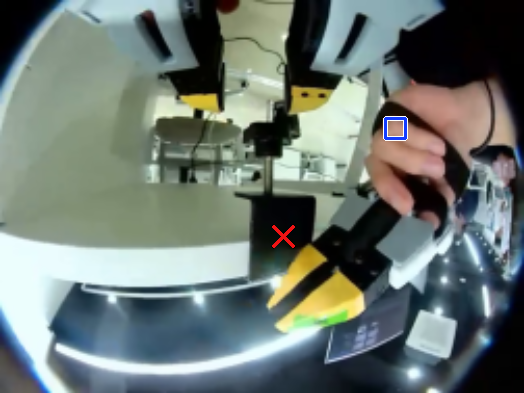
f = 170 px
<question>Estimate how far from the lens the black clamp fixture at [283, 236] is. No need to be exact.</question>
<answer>4 inches.</answer>
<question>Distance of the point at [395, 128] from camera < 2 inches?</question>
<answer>No.</answer>
